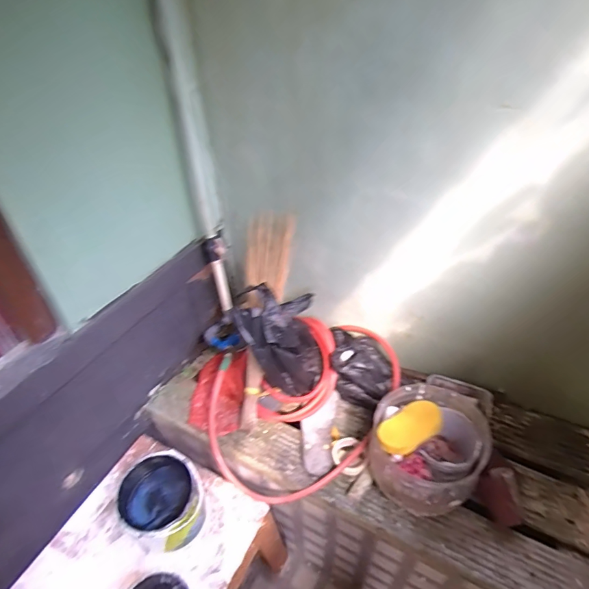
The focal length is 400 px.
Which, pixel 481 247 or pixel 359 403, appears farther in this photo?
pixel 359 403

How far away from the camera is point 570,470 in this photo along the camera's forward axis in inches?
39.69

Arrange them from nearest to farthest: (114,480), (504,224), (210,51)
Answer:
(504,224) < (210,51) < (114,480)

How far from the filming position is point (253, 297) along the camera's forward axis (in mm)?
1068

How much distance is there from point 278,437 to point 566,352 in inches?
30.23

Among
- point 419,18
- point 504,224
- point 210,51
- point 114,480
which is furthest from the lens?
point 114,480

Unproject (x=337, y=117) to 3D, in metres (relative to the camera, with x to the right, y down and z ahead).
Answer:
(0.105, -0.433, 0.989)

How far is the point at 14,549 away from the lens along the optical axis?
0.960m

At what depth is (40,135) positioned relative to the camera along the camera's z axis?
769 millimetres

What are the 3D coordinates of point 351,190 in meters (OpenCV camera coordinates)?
(0.150, -0.276, 1.074)

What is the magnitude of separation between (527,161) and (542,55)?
178 millimetres

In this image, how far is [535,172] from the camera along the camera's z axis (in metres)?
0.776

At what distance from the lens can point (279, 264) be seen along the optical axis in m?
1.137

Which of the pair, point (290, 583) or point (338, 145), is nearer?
point (338, 145)

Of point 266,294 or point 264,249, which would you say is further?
point 264,249

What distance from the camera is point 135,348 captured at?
3.580ft

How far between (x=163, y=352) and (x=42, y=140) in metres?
0.640

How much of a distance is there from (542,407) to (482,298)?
37.0 cm

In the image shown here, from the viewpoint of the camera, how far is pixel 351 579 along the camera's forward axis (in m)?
1.270

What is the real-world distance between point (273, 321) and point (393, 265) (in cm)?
35.3

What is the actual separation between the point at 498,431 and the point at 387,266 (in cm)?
53.3

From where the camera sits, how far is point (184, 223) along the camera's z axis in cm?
117.0

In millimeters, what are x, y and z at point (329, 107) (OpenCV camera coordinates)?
(85, -453, 978)
